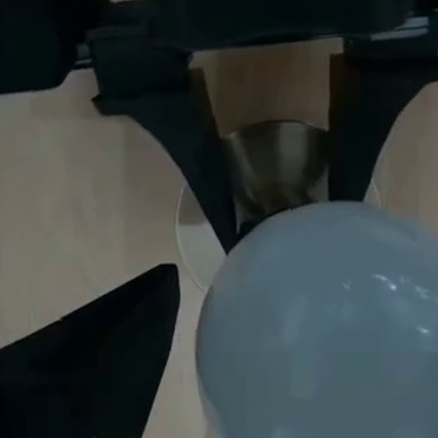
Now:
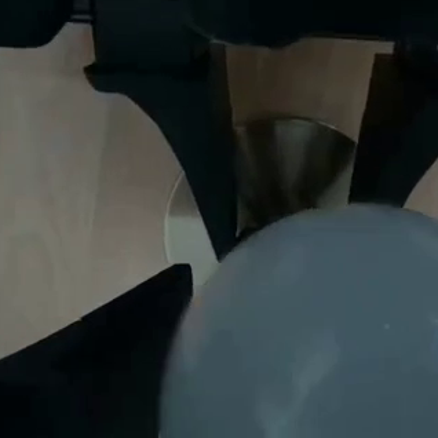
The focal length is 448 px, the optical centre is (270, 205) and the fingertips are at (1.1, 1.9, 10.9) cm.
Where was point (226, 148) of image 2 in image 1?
[218, 152]
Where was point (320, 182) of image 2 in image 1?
[310, 177]
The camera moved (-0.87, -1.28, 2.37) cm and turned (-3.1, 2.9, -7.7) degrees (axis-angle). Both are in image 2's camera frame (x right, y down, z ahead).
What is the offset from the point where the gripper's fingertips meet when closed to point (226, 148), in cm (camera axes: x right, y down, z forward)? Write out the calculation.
In image 1: (218, 152)
Lens distortion: small
Corrected for the turn = (218, 152) rotated by (3.1, -2.9, 7.7) degrees = (204, 119)
Disparity in y = 119 - 148 = -29 px
Pixels from centre = 119 - 205 = -86 px
Depth = (focal length × move down - pixels from centre × move ahead) / disparity = (448 × (-1.28) - (-86) × 2.37) / (-29) = (-573.44 - (-203.82)) / (-29) = -369.62 / (-29) = 12.7 cm
Right of the camera = (x - centre x) × depth / focal length = (226 - 270) × 12.7 / 448 = -1.2 cm
Down from the camera = (y - centre y) × depth / focal length = (148 - 205) × 12.7 / 448 = -1.6 cm
From the fingertips = (right, down, depth) - fingertips = (-1.2, -1.6, 12.7) - (1.1, 1.9, 10.9) = (-2.3, -3.5, 1.8) cm
Between the fingers? no
